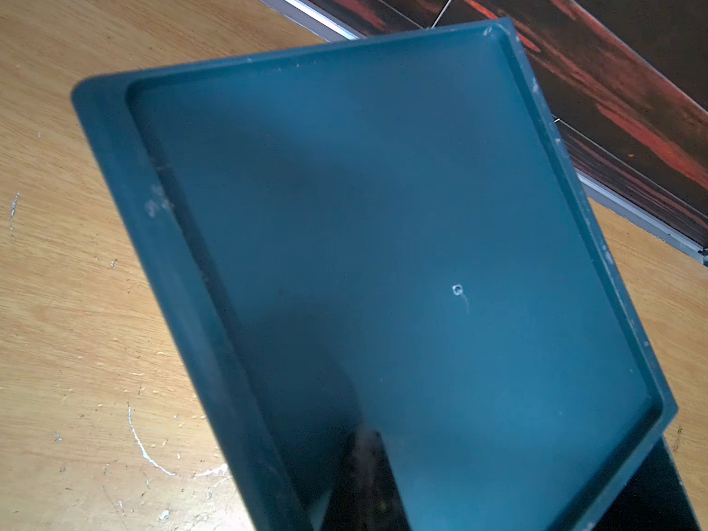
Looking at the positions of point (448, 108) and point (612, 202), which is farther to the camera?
point (612, 202)

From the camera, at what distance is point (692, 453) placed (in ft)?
1.687

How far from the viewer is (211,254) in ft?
0.294

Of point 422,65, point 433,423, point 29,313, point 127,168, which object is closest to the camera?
point 127,168

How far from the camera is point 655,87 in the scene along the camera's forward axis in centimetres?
36.6

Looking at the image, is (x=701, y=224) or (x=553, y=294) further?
(x=701, y=224)

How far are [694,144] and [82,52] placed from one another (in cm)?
73.1

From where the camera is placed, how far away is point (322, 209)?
0.107m

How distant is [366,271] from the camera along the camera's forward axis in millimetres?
109

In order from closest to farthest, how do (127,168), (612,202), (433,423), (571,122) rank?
1. (127,168)
2. (433,423)
3. (571,122)
4. (612,202)

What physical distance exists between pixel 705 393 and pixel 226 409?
0.845 meters

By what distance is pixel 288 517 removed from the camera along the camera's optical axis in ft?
0.255

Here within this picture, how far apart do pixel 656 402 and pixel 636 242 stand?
0.547m

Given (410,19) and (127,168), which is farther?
(410,19)

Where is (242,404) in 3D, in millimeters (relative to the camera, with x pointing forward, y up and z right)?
(78, -33, -29)

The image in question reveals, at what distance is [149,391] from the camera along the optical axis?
0.265 metres

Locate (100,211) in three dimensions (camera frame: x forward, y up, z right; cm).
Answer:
(27.3, 4.5, -22.5)

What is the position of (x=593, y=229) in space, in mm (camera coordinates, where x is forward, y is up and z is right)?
(157, 17, 121)

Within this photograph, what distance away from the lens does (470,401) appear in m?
0.116

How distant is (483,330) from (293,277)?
7.9cm

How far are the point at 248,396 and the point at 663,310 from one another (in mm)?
750

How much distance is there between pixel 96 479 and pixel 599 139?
68.7 cm

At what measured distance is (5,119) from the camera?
260 mm
